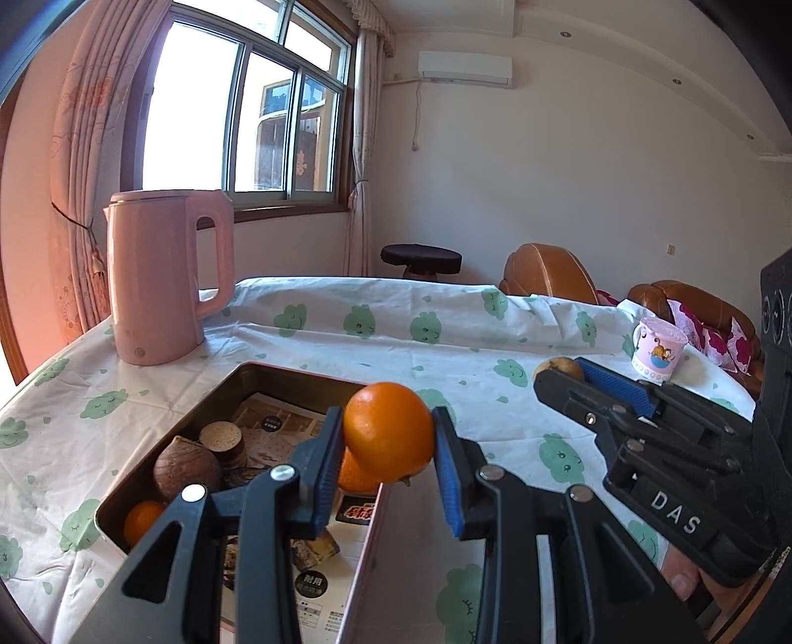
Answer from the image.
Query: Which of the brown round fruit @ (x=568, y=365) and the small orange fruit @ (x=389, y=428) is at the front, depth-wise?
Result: the small orange fruit
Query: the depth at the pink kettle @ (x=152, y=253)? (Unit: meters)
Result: 0.26 meters
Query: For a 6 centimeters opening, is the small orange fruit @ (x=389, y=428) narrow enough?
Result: yes
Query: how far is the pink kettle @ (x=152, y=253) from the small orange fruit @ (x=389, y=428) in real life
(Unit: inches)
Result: 14 inches
